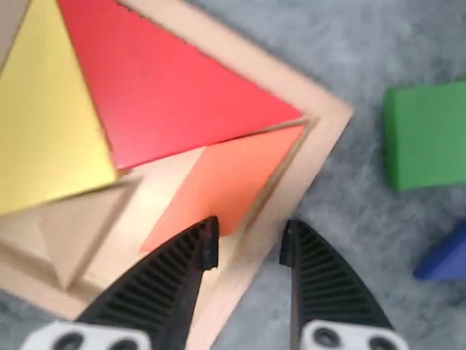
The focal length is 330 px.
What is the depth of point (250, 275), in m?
0.122
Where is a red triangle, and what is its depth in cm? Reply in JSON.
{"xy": [165, 100], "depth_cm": 10.9}
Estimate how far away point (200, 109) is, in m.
0.110
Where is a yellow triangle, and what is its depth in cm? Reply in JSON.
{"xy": [54, 151], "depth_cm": 11.1}
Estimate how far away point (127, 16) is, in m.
0.104
